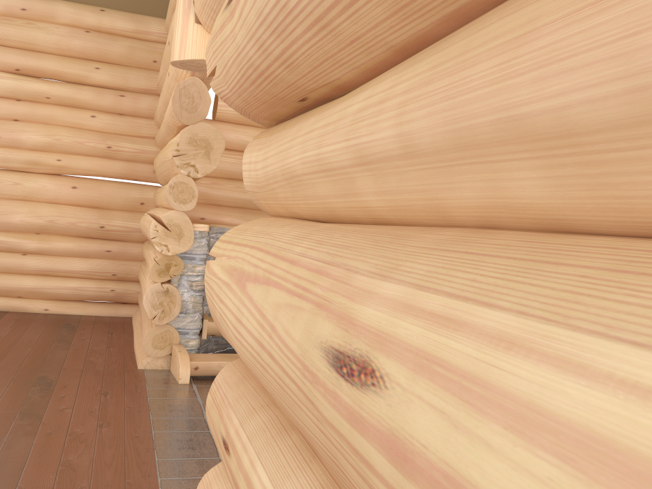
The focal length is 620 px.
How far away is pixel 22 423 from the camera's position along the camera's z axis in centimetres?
441

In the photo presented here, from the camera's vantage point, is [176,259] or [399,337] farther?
[176,259]

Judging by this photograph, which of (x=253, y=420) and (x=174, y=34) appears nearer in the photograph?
(x=253, y=420)

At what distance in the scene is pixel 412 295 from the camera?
699 mm

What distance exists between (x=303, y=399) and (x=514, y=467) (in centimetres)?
50

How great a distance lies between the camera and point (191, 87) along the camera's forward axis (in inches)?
207

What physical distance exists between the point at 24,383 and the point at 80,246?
147 inches

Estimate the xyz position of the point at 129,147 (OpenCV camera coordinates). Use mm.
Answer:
(-2831, -1406, 8884)

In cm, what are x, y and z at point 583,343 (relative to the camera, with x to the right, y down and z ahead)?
(18, 7, 44)

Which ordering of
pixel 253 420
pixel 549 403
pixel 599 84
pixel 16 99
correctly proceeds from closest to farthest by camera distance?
pixel 549 403 → pixel 599 84 → pixel 253 420 → pixel 16 99

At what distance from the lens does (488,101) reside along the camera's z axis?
27.9 inches

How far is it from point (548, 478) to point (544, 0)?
51 centimetres

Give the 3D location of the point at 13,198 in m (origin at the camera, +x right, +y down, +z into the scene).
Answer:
(-4.37, -0.64, 8.61)

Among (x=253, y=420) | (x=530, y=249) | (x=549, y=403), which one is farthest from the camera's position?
(x=253, y=420)

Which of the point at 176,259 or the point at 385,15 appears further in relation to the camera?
the point at 176,259

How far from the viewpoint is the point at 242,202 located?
763 centimetres

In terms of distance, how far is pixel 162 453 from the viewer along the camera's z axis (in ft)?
13.5

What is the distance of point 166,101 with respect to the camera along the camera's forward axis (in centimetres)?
688

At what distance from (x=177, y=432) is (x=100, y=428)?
1.78ft

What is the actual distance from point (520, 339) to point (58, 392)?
5.40m

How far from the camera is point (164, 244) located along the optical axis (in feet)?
20.2

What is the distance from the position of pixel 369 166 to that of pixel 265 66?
0.69 m

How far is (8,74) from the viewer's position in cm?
835
